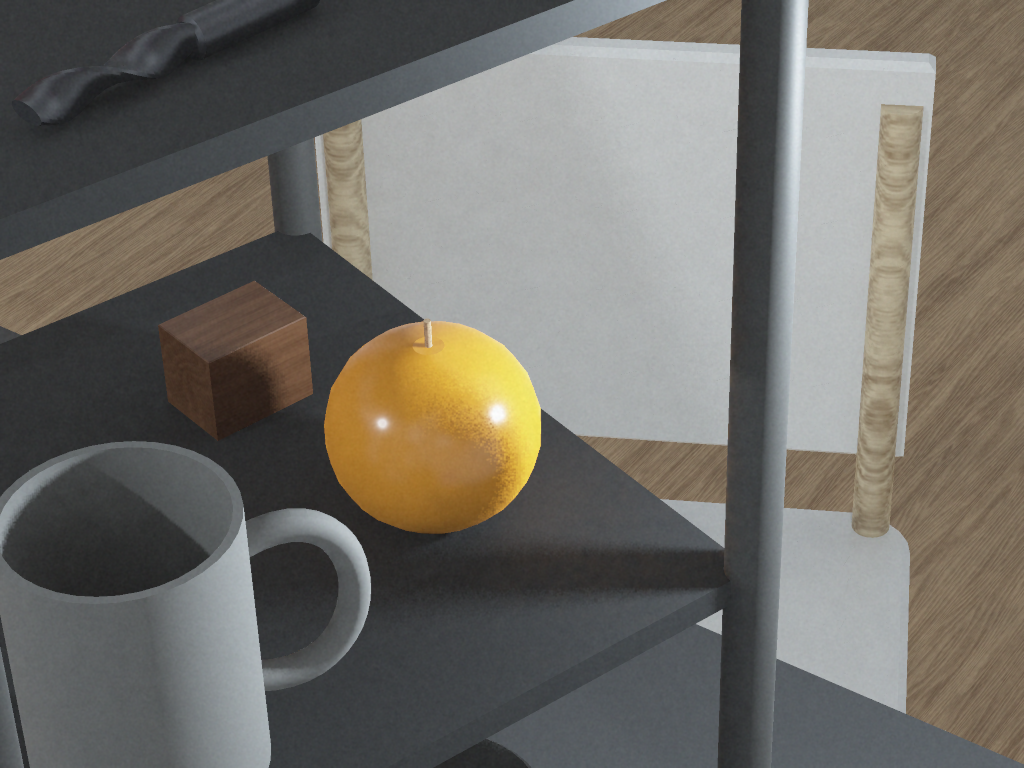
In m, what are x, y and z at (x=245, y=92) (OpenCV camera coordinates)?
(-0.067, -0.074, 0.632)

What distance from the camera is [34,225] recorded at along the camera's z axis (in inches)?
23.34

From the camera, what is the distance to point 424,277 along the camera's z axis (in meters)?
1.789

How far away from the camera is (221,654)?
72.1cm

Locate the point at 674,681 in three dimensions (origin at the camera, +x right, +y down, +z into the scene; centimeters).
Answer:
(7.5, 13.8, 116.0)

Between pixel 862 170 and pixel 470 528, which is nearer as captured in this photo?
pixel 470 528

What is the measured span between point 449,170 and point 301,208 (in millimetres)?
728

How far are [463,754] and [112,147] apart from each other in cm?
35.8

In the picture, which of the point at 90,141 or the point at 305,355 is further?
the point at 305,355

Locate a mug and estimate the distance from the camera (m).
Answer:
[163,641], 0.703 m

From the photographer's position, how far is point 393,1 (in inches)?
26.35

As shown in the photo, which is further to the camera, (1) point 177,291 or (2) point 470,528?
(1) point 177,291

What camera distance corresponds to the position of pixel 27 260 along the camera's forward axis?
3031mm

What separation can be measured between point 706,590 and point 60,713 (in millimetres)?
227

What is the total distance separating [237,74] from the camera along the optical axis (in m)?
0.639

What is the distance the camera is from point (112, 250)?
3.045 m

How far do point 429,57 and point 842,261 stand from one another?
1114mm

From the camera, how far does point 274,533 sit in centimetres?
73.6
